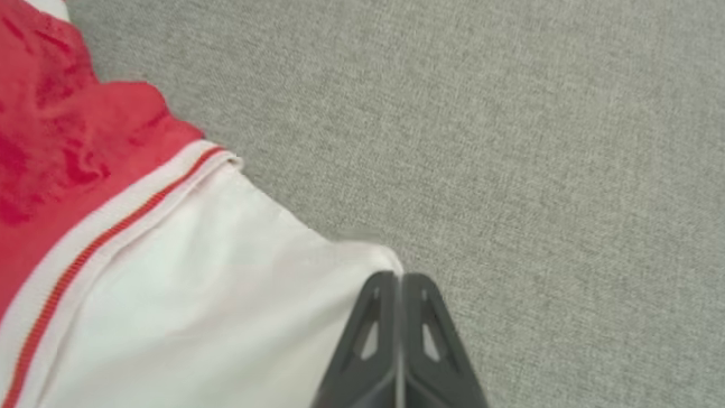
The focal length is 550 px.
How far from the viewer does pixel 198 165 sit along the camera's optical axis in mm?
158

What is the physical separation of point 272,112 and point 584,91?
11.9cm

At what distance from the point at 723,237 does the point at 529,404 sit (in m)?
0.10

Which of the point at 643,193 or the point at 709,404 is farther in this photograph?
the point at 643,193

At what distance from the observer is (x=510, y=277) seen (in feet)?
0.56

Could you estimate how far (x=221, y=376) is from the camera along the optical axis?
0.12 metres

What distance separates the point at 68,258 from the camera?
136mm

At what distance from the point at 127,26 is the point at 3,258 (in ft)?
0.30

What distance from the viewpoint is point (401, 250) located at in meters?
0.17

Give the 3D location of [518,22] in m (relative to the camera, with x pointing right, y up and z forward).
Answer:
(0.063, 0.073, 0.223)

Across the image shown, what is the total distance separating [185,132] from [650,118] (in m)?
0.17

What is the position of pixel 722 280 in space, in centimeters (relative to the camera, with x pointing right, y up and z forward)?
(12.5, -2.7, 18.4)

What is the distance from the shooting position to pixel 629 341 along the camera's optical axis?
0.551 ft

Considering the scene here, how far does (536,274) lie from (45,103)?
0.501 feet

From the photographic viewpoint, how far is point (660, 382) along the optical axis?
16.4 cm

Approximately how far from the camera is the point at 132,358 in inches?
5.08

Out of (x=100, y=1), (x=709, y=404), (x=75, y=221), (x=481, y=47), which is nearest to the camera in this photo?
(x=75, y=221)

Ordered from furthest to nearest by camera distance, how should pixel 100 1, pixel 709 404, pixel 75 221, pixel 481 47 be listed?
pixel 481 47 → pixel 100 1 → pixel 709 404 → pixel 75 221

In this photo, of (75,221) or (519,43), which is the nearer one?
(75,221)

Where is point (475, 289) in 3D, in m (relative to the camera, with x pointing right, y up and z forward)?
(0.035, -0.027, 0.166)

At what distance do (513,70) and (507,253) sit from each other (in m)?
0.08

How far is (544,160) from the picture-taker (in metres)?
0.19
